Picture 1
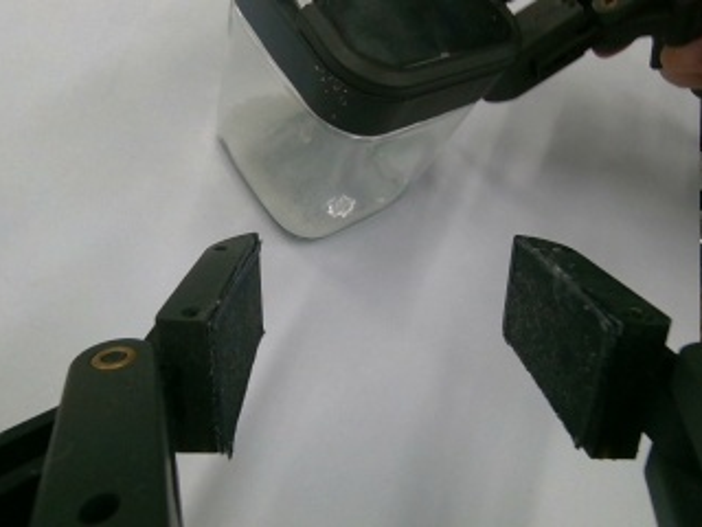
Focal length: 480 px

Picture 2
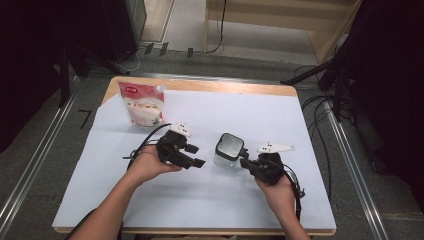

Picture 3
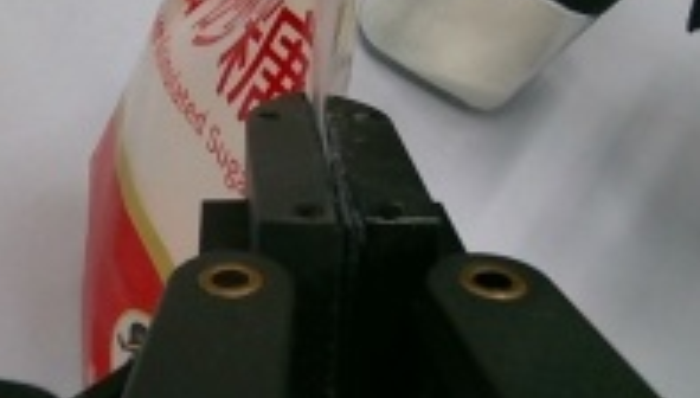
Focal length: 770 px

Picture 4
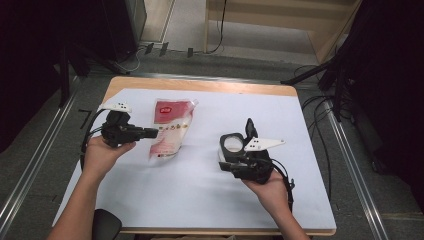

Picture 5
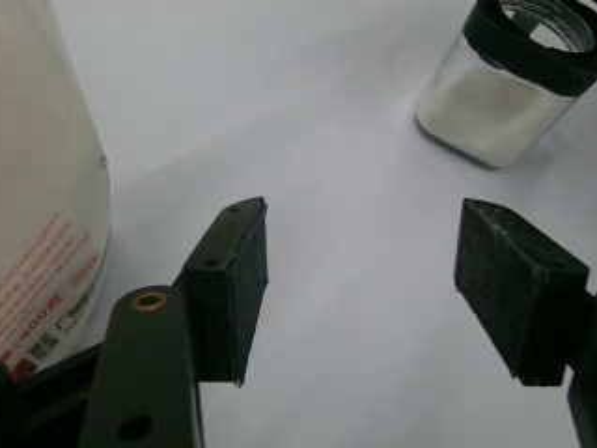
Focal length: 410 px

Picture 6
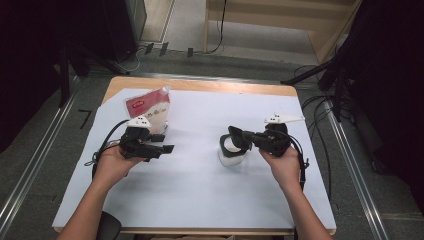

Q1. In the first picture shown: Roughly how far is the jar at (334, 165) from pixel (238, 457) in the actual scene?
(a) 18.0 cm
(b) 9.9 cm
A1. (b) 9.9 cm

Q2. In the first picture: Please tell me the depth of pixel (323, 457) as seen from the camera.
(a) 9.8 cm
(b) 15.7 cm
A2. (b) 15.7 cm

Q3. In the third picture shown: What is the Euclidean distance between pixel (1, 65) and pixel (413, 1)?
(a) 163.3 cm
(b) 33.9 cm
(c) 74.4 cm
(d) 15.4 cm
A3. (d) 15.4 cm

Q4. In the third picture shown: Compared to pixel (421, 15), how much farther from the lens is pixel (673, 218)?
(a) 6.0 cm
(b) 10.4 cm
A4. (a) 6.0 cm

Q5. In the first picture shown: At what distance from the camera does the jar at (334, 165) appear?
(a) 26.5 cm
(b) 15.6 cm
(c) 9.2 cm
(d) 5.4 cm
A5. (b) 15.6 cm

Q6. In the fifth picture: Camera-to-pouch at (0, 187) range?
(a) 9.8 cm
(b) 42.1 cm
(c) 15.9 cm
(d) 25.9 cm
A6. (a) 9.8 cm

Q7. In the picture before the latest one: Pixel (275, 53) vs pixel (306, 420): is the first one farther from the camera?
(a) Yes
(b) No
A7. (a) Yes

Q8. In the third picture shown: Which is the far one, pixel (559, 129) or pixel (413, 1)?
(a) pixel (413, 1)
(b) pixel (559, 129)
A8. (b) pixel (559, 129)

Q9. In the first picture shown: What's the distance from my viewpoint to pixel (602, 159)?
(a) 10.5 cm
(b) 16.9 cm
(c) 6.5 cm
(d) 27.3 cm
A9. (d) 27.3 cm

